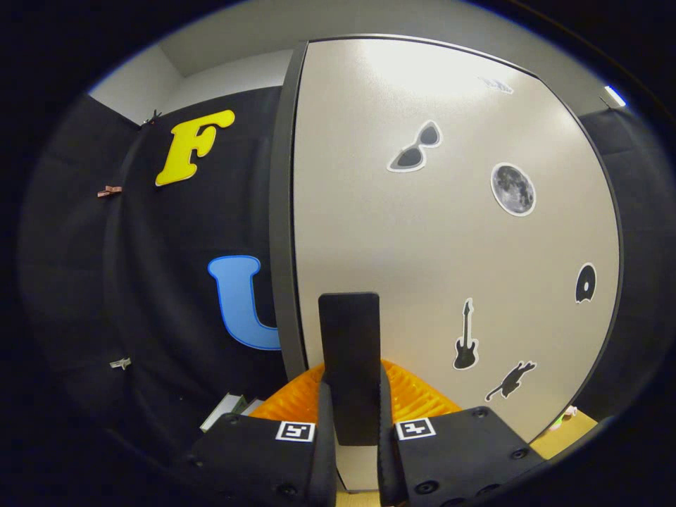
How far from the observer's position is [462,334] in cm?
13.5

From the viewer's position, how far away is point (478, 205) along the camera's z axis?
13.6cm

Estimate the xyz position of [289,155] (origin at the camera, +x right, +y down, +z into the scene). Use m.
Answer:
(-0.034, -0.076, 0.143)

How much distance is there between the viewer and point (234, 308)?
0.608m

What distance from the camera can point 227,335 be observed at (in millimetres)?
599

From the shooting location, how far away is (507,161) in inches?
5.26

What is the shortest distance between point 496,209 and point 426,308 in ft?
0.317

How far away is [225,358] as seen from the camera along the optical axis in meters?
0.590

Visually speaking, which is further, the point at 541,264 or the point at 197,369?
the point at 197,369

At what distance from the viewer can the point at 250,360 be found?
1.932ft

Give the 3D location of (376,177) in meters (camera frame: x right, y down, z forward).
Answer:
(0.024, -0.057, 0.141)

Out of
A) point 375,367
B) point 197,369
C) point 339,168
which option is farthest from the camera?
point 197,369

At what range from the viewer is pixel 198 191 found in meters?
0.617

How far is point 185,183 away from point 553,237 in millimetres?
878

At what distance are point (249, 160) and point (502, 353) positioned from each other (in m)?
0.769

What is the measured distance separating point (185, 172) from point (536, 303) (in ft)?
2.972

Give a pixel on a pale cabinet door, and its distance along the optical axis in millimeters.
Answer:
(434, 232), 138 millimeters
